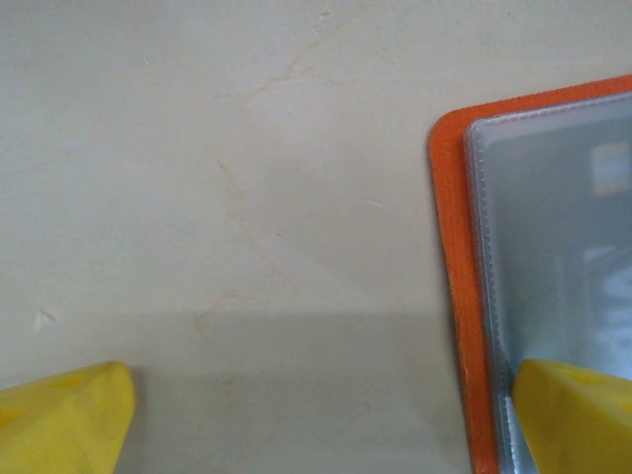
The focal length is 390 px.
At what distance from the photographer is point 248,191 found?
0.308 feet

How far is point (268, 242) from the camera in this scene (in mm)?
95

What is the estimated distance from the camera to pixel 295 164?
9.3 centimetres

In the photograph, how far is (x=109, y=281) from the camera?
0.318 feet

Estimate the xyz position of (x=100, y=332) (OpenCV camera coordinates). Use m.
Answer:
(-0.055, 0.025, 0.099)

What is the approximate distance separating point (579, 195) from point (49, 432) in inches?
4.78

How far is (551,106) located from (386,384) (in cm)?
7.9

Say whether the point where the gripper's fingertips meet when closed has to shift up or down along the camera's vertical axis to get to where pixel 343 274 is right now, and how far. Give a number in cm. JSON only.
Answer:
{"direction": "up", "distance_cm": 2.6}

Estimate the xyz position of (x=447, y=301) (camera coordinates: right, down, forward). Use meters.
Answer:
(0.033, 0.016, 0.097)

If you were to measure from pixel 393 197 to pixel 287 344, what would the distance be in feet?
0.149

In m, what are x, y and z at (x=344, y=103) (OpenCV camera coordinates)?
(0.006, -0.031, 0.091)

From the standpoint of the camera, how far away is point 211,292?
0.319ft

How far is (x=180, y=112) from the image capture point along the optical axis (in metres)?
0.091

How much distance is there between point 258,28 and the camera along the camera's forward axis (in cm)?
8.9

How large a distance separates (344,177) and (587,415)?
0.067 metres

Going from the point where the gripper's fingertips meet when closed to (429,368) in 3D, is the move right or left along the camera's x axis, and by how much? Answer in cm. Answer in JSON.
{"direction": "right", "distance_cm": 2.7}

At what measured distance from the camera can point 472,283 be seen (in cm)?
9.5

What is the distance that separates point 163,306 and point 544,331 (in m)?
0.096

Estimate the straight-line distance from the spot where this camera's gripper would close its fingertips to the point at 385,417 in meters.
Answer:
0.022

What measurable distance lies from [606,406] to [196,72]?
0.349 ft

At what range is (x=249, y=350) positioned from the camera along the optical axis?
99 millimetres

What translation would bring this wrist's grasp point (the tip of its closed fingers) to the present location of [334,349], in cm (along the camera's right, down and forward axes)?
(0.3, -0.6, 0.6)
